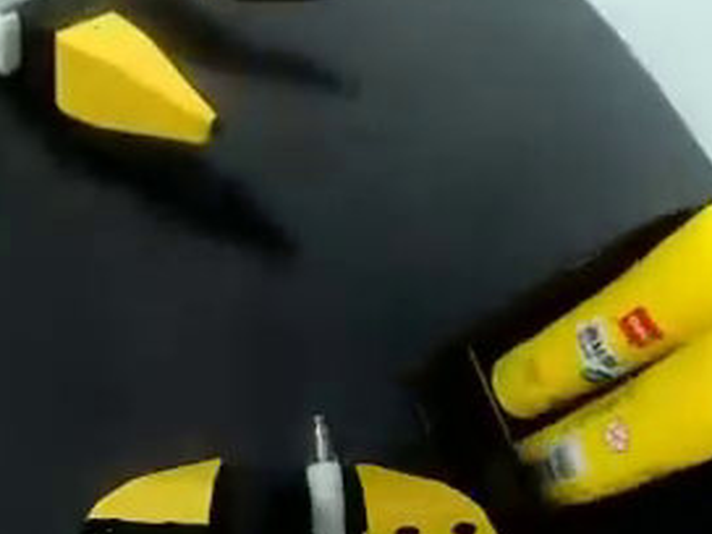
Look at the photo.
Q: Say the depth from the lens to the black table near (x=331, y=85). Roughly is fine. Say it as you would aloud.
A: twenty-seven centimetres
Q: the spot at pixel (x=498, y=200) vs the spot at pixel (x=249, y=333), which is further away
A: the spot at pixel (x=498, y=200)
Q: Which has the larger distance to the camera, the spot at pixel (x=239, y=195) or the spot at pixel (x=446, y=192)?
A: the spot at pixel (x=446, y=192)
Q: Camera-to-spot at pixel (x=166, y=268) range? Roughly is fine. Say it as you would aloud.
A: eighteen centimetres
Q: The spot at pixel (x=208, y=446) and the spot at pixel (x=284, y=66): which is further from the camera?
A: the spot at pixel (x=284, y=66)
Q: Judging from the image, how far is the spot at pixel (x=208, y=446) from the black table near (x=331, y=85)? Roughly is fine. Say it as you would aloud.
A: eighteen centimetres
